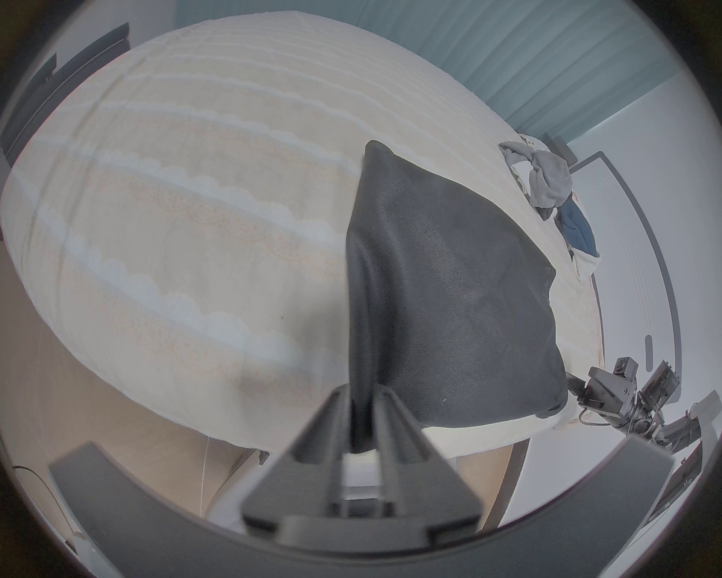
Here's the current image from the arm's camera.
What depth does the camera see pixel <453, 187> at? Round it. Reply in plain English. Pixel <453, 187> is at a depth of 7 inches.
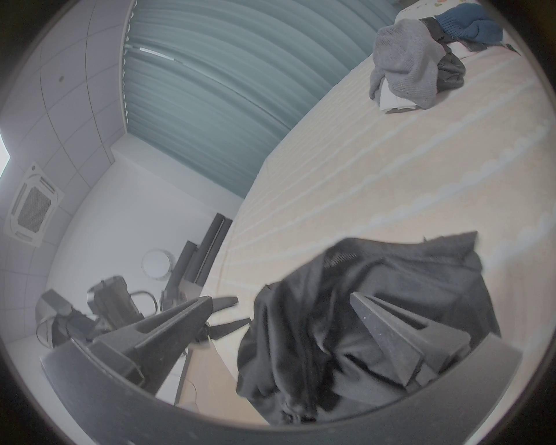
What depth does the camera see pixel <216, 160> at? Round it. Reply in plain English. Pixel <216, 160> is at a depth of 78 inches.
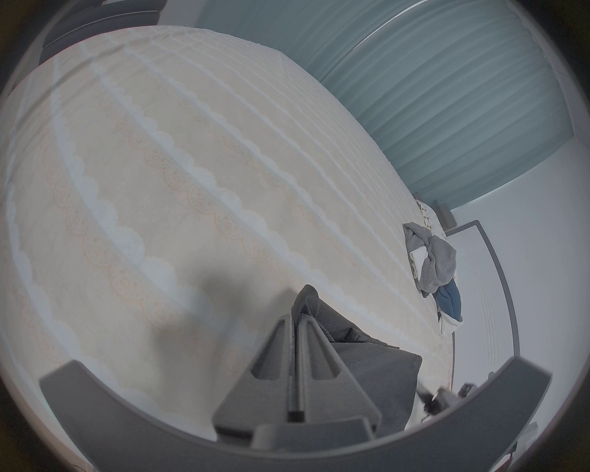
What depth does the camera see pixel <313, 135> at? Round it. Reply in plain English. Pixel <313, 135> is at a depth of 11 inches.
